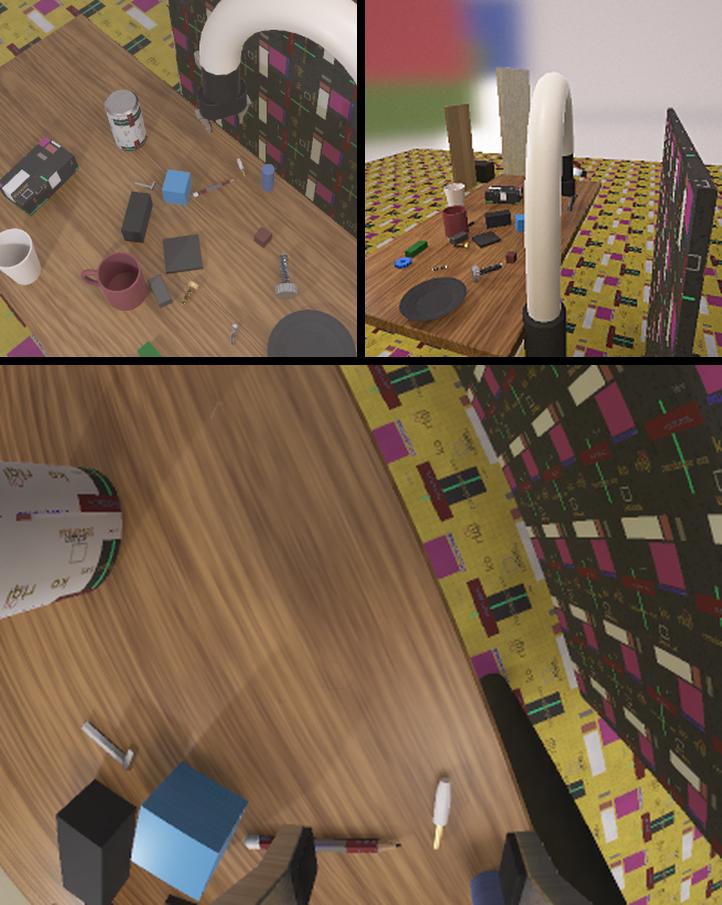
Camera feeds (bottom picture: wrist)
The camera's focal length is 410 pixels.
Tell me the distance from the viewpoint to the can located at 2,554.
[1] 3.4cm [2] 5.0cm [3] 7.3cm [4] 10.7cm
4
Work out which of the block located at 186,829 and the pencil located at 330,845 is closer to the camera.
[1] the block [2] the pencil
1
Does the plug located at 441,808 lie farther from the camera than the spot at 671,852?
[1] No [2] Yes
1
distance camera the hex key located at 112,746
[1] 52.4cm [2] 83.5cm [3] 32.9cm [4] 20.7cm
4
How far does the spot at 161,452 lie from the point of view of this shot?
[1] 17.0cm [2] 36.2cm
1
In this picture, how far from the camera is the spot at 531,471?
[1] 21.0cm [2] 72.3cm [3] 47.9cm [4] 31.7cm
2
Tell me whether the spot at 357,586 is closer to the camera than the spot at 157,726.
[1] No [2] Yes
2
